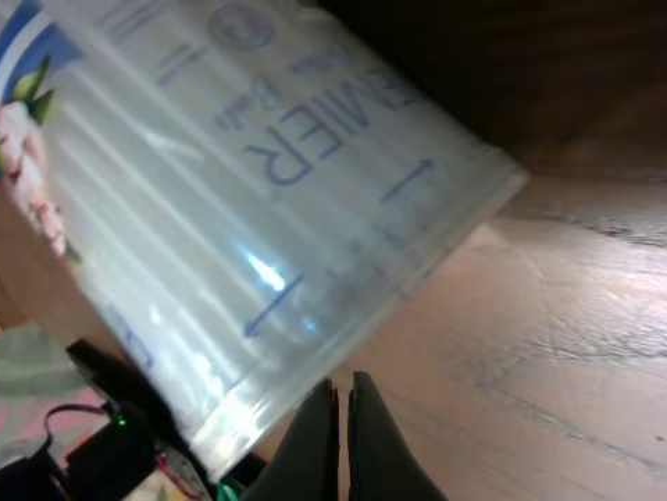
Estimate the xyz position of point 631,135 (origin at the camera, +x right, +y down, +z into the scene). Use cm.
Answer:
(5.4, -2.1, 8.1)

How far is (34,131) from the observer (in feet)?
0.258

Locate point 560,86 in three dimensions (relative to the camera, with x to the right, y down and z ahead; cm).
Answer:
(4.3, -3.1, 8.4)

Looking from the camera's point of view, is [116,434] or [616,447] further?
[116,434]

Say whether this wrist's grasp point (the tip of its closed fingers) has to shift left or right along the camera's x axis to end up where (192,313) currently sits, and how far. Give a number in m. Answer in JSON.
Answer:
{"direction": "left", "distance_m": 0.022}

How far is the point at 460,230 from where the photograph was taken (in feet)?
0.234

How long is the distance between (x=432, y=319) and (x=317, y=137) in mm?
87

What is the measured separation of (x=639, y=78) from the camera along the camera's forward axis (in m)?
0.076

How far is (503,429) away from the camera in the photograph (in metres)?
0.142

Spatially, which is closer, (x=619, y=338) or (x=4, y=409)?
(x=619, y=338)

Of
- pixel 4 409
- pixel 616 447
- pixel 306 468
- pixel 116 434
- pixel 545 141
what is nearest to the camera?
pixel 306 468

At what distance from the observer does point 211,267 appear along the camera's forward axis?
0.221 ft

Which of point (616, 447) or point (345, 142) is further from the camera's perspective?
point (616, 447)

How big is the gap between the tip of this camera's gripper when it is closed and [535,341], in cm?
5.9

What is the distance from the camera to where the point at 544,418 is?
12.9 centimetres

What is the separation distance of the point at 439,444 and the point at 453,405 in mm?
26

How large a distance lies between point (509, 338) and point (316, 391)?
6.6 centimetres

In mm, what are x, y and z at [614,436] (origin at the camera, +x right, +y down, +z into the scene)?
(73, 48, 116)

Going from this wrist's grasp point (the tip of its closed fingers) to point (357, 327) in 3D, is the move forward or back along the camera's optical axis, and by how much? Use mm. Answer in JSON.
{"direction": "back", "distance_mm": 27}

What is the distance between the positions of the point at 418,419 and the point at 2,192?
1.499 ft

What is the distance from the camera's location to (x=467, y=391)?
0.144 metres

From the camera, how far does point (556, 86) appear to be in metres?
0.085

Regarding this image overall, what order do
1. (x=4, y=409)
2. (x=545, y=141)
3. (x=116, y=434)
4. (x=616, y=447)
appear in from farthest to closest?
(x=4, y=409)
(x=116, y=434)
(x=616, y=447)
(x=545, y=141)

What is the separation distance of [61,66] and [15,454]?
104.4 cm

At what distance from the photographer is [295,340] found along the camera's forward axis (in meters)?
0.067

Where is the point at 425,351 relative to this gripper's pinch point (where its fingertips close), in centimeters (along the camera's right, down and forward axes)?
(3.0, -0.2, 5.2)

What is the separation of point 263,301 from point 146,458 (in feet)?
1.346
